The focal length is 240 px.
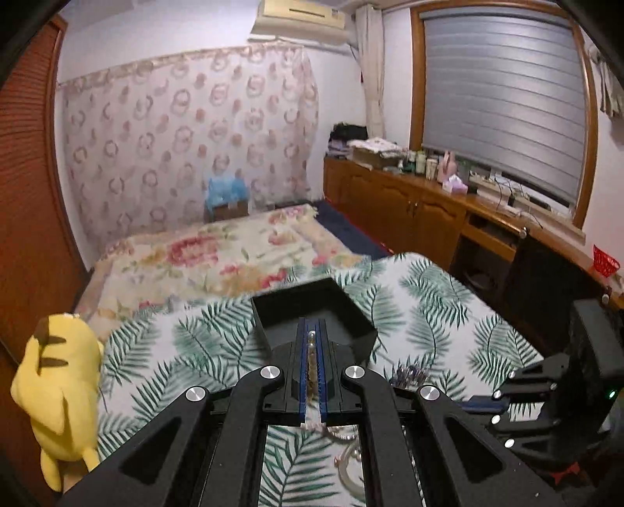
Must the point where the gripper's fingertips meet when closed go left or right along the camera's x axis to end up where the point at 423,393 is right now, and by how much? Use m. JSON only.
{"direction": "right", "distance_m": 0.037}

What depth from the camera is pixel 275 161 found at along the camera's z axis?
2.001 metres

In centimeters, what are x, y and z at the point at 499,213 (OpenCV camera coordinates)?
(107.7, -29.9, 104.5)

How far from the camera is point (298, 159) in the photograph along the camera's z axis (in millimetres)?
2071

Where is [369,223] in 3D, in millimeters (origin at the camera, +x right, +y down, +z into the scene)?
(477, -343, 1907)

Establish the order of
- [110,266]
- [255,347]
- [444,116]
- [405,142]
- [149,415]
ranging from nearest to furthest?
[149,415]
[255,347]
[110,266]
[444,116]
[405,142]

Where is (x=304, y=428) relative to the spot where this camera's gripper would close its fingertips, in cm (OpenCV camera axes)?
(-0.8, 14.8, 9.4)

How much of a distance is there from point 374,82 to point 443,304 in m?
2.144

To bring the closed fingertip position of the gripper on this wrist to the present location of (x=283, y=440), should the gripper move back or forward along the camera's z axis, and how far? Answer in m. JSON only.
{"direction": "forward", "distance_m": 0.079}

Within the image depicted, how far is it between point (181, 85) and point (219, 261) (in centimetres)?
154.6

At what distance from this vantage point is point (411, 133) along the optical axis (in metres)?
1.696

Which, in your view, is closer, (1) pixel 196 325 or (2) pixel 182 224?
(1) pixel 196 325

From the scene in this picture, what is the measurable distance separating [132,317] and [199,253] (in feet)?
1.580

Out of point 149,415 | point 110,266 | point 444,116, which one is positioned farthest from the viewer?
point 444,116

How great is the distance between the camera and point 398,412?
59 mm

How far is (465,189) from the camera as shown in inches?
48.92

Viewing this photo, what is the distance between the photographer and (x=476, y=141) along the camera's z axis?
1.258 metres

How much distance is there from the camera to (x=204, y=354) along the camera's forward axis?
0.984 ft

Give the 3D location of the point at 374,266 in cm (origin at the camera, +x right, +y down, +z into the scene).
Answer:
(13.2, 0.2, 48.9)

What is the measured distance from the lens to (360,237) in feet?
3.988

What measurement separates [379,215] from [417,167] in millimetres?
519

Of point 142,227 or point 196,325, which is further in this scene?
point 142,227

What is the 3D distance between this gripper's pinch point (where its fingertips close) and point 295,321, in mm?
238

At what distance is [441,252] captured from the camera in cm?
135.1

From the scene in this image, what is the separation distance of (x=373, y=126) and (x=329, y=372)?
228.6 centimetres

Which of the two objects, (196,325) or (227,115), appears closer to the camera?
(196,325)

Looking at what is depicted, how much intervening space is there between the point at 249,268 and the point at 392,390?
0.952 meters
